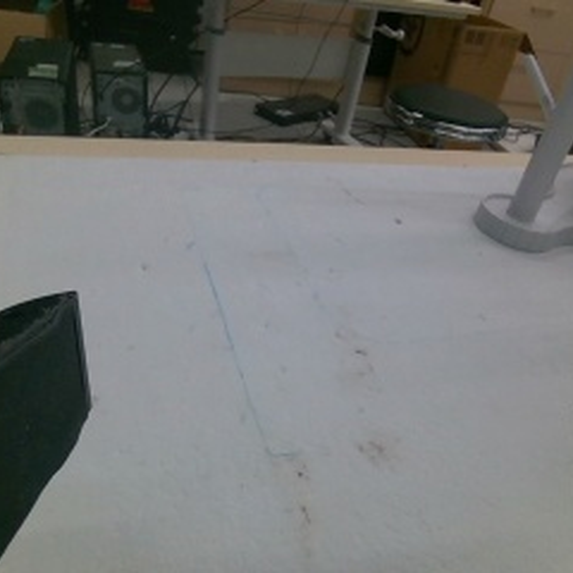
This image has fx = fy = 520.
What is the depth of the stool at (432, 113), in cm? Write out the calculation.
True size: about 30.4 cm
Edges: (387, 100), (504, 135)
Apparent size = sqrt((504 - 387)^2 + (135 - 100)^2) = 122 px
Distance from the camera = focal length * true size / apparent size = 520 * 30.4 / 122 = 129.6 cm
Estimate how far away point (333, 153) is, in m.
0.48
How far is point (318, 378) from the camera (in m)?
0.23
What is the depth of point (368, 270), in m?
0.31
